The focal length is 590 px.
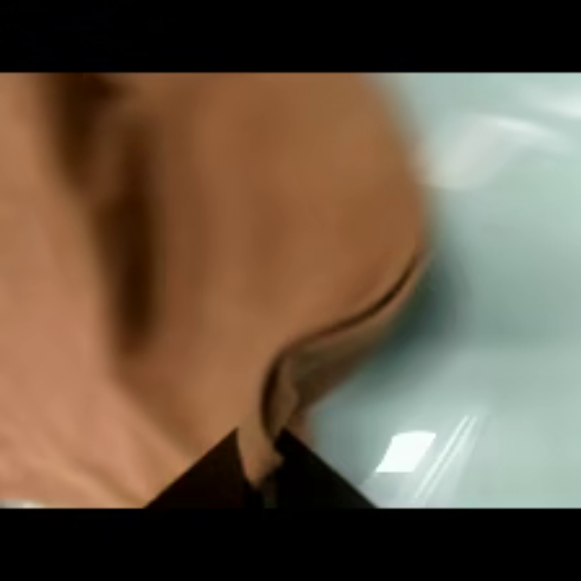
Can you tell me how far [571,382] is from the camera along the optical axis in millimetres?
141

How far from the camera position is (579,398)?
141 millimetres

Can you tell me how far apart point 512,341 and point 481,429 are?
0.098 feet

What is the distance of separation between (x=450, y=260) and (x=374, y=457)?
7.5 cm

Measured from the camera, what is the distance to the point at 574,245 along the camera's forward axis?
0.411 feet

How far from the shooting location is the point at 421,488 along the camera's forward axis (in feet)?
0.607

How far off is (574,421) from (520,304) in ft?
0.108

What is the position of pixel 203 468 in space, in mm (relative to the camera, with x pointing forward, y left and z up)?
(151, 12, -37)

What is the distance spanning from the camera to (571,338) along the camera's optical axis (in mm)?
136

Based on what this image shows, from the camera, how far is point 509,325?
0.143 metres

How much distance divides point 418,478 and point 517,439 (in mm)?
37

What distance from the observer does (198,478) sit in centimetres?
14.6

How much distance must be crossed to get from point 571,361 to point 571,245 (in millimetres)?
29

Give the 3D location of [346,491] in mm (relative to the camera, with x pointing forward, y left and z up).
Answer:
(140, -22, -40)

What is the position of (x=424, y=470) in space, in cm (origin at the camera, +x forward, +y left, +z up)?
(18.1, -5.2, -4.5)

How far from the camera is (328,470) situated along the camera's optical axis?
0.500ft

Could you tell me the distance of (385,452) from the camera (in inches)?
7.36
